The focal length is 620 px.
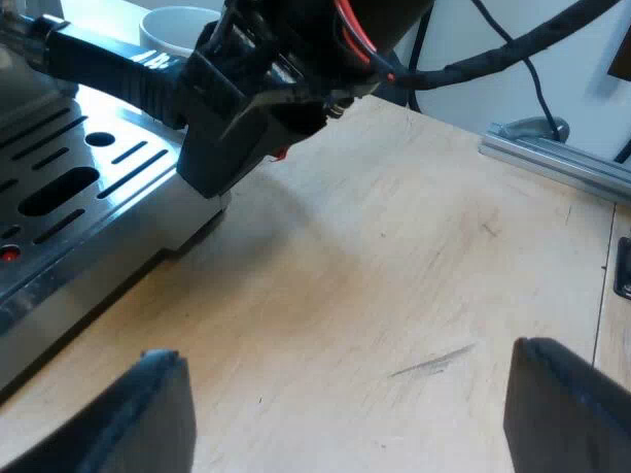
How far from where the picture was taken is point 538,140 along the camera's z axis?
61.3cm

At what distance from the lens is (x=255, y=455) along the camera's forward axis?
1.058 feet

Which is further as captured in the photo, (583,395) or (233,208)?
(233,208)

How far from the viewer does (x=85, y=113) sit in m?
0.439

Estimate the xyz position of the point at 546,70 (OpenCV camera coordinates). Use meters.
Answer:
(0.448, -0.322, 1.221)

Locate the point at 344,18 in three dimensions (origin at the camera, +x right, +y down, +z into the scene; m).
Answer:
(0.010, -0.077, 0.224)

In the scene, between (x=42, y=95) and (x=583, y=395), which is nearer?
(x=583, y=395)

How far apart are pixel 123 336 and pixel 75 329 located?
0.027 metres

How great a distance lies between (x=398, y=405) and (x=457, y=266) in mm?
145

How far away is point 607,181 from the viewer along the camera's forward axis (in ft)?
1.888

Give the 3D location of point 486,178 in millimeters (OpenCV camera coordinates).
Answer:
(158, -53, 575)

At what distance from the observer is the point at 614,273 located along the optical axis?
1.626 feet

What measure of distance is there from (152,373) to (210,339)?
277mm

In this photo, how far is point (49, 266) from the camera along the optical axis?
0.325m

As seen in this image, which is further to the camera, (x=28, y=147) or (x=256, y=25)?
(x=28, y=147)

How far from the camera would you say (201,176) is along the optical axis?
286 millimetres

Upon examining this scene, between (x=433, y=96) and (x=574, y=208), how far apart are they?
90.8 centimetres

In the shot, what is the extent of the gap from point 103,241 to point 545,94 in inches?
43.11

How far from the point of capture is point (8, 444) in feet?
1.003

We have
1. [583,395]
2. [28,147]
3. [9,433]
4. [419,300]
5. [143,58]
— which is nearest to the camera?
[583,395]

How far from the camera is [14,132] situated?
40.7 cm

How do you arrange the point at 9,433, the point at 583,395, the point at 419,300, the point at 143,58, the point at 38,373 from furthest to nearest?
the point at 419,300 > the point at 38,373 > the point at 9,433 > the point at 143,58 > the point at 583,395

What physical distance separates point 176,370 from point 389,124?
0.540 metres
